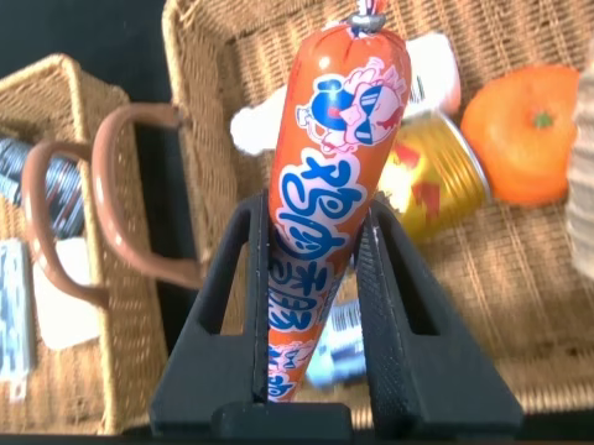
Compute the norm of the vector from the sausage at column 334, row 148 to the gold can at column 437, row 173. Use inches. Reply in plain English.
As the crow flies, the sausage at column 334, row 148 to the gold can at column 437, row 173 is 5.2 inches.
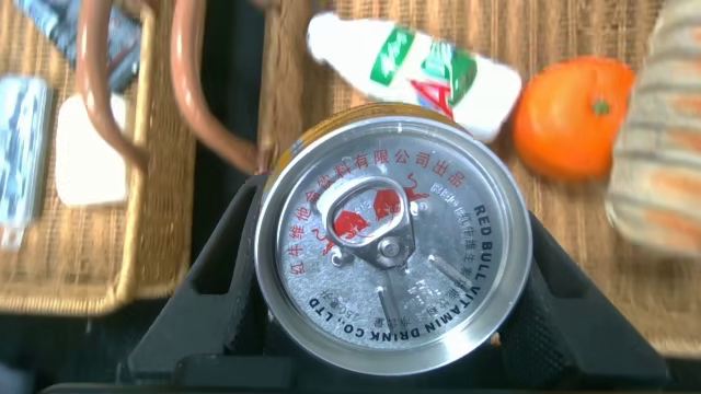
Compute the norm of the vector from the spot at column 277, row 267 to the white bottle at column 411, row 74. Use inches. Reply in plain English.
As the crow flies, the spot at column 277, row 267 to the white bottle at column 411, row 74 is 7.0 inches.
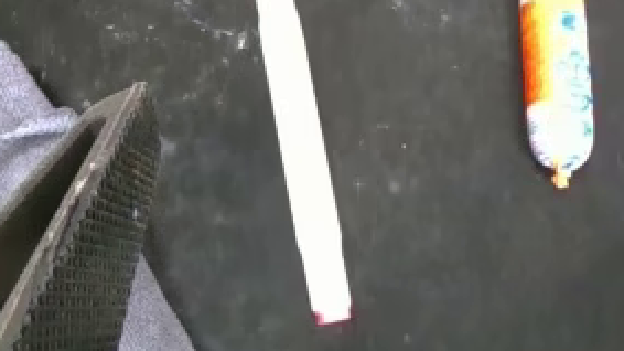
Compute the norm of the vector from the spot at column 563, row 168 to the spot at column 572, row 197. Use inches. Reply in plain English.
As the crow flies, the spot at column 563, row 168 to the spot at column 572, row 197 is 0.8 inches.
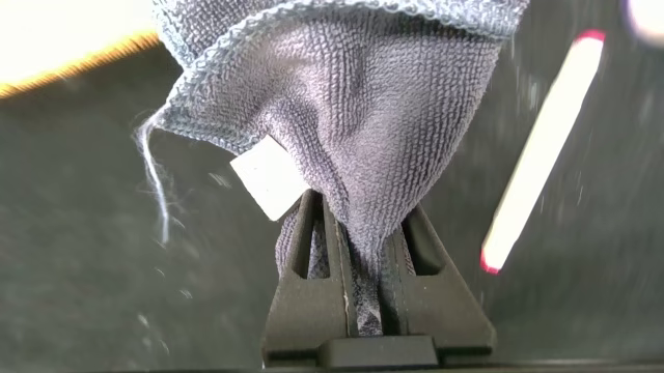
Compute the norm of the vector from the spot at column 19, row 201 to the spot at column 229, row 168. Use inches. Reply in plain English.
As the crow flies, the spot at column 19, row 201 to the spot at column 229, row 168 is 6.0 inches.
